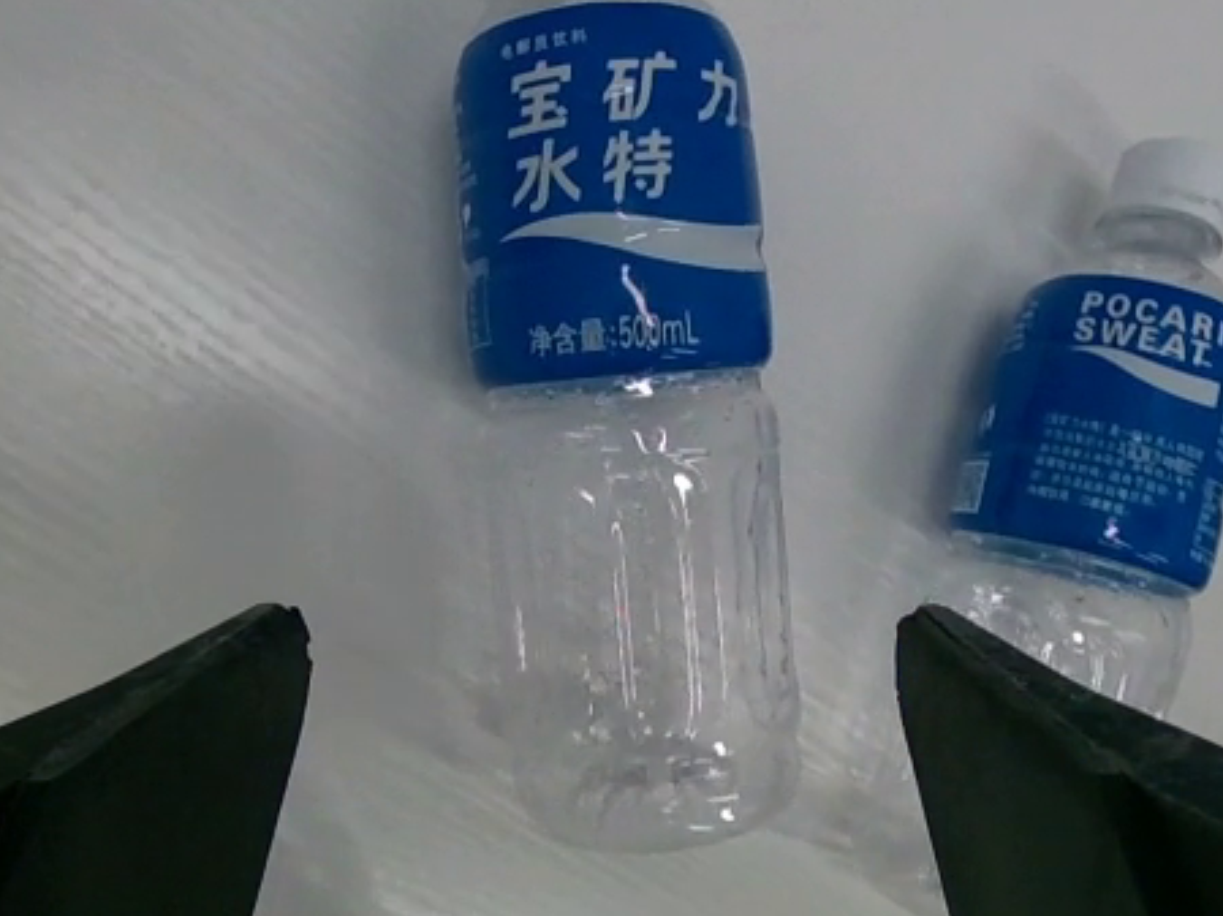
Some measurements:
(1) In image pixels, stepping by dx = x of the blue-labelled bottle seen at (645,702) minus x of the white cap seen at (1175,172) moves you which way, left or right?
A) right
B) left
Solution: B
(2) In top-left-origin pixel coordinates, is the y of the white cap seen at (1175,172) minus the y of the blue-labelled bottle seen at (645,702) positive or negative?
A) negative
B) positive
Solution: A
